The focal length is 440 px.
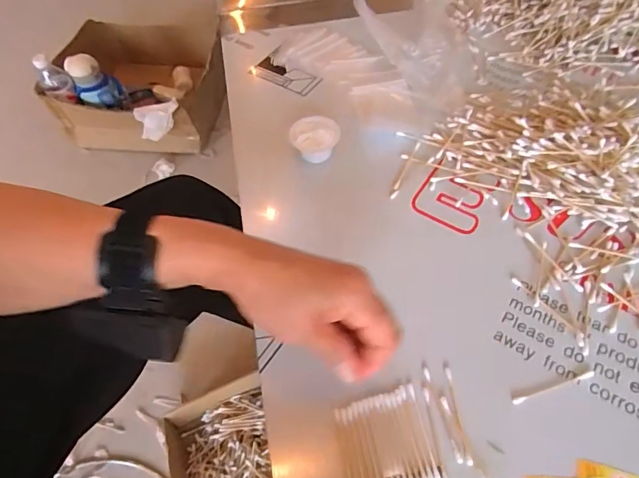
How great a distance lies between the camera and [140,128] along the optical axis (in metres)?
1.087

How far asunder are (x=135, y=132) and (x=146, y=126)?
0.102 meters

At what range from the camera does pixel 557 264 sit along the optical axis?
1.341 ft

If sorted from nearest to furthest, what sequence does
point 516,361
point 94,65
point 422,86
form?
point 516,361, point 422,86, point 94,65

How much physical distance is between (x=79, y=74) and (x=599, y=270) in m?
1.124

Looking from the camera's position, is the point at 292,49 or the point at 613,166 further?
the point at 292,49

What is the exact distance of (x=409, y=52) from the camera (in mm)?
521

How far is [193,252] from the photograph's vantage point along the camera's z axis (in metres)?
0.267

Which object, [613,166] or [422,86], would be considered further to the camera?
[422,86]

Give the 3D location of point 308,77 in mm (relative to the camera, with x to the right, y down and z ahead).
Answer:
(-15, -213, 578)

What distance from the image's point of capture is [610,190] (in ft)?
1.407

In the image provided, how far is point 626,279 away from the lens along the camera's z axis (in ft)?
1.296

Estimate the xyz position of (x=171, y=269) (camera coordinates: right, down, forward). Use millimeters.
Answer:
(-92, 19, 273)

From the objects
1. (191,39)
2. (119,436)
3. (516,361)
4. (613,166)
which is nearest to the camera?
(516,361)

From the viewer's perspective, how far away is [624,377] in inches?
13.94

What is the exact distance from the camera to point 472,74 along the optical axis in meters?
0.558

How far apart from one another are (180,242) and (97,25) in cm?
135.0

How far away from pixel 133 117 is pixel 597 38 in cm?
95.1

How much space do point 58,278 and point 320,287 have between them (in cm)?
15.9

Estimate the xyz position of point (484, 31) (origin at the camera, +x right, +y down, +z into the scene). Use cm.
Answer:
(23.0, -29.0, 61.3)

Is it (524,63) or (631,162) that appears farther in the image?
(524,63)

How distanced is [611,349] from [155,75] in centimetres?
133.5

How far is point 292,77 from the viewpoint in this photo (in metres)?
0.577
